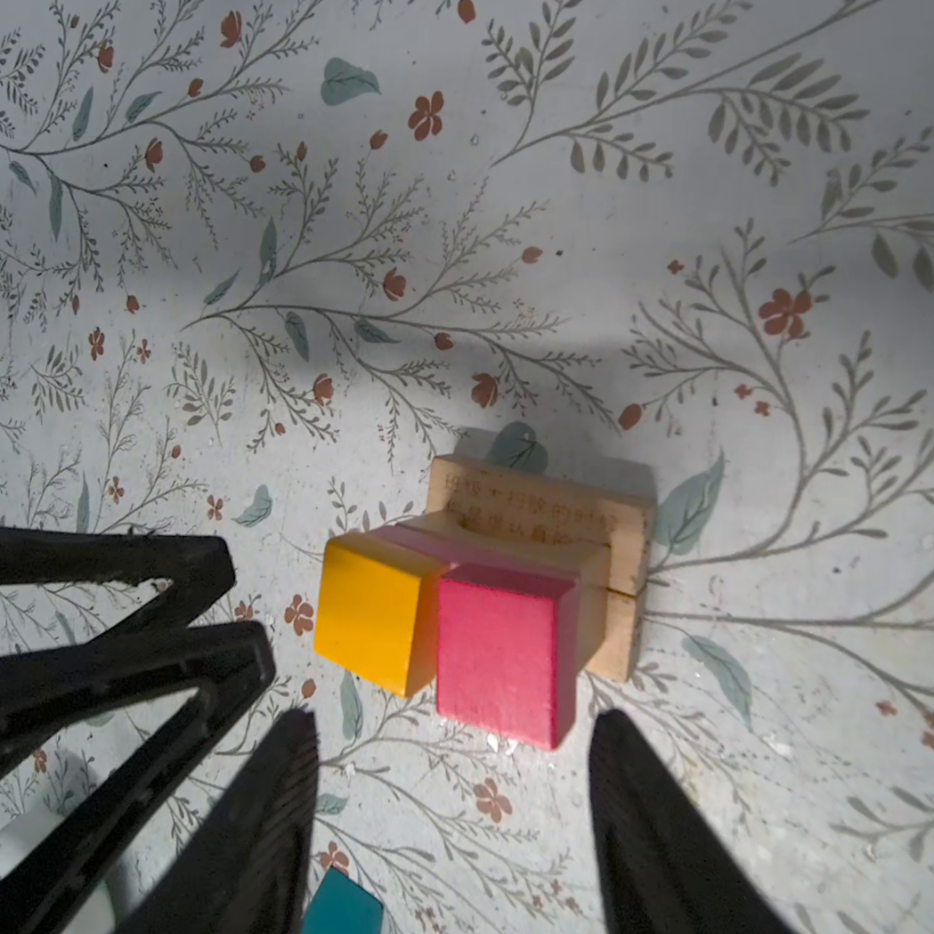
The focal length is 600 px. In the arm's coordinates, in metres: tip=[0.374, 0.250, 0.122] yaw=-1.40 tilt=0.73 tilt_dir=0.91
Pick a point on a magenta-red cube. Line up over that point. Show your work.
Magenta-red cube: at (500, 655)
Where the gripper would land: (537, 666)
Gap right in the picture ~ -0.009 m
Gap up in the picture ~ 0.001 m
Picture right, in the arm's axes = (cos(yaw), sin(yaw)) = (cos(-1.40), sin(-1.40)) = (0.170, -0.985)
Picture up, in the arm's axes = (-sin(yaw), cos(yaw)) = (0.985, 0.170)
Move = gap right * picture right + gap up * picture up = -0.009 * (0.170, -0.985) + 0.001 * (0.985, 0.170) = (-0.001, 0.009) m
Goal = tip + move = (0.374, 0.250) + (-0.001, 0.009) = (0.373, 0.259) m
Length of the move = sqrt((-0.001)**2 + 0.009**2) = 0.009 m
Lined up already (within 0.02 m)? 0.009 < 0.02, so yes
